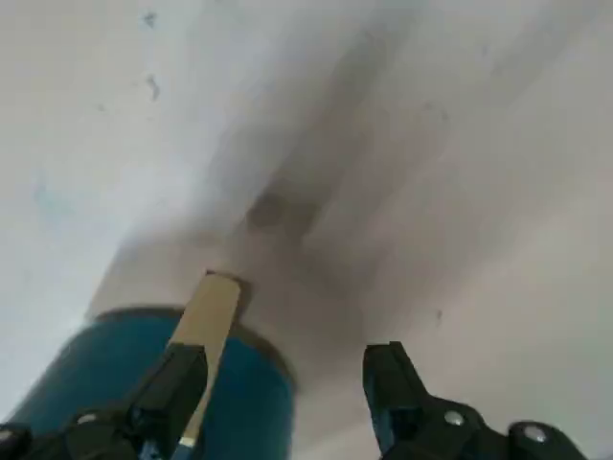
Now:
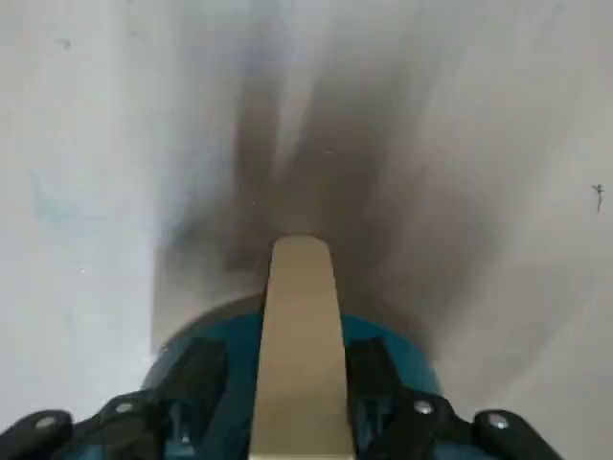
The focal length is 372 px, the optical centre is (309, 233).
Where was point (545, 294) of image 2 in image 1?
hidden
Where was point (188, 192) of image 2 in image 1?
[157, 221]
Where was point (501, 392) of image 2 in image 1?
[346, 435]
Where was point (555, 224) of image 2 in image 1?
[409, 330]
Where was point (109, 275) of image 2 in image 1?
[76, 253]
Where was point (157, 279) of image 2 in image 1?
[112, 268]
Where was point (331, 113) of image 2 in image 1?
[274, 209]
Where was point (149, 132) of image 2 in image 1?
[145, 176]
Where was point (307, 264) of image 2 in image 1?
[222, 302]
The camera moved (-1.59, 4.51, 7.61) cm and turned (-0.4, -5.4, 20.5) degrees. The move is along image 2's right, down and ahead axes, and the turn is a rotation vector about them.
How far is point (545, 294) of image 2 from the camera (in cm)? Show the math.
Same point in image 1: hidden, so can't triangulate
Estimated depth ≈ 26.1 cm
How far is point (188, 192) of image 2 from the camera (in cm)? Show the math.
Same point in image 1: (157, 221)
Lens distortion: small
Corrected for the turn = (157, 221) rotated by (0.4, 5.4, -20.5) degrees = (201, 265)
Shift in y = 265 − 192 = 73 px
Pixels from centre = 265 − 233 = 32 px
Depth = (focal length × move down − pixels from centre × move ahead) ÷ shift = (372 × 4.51 − 32 × 7.61) ÷ 73 = (1677.72 − 243.52) ÷ 73 = 1434.2 ÷ 73 = 19.6 cm
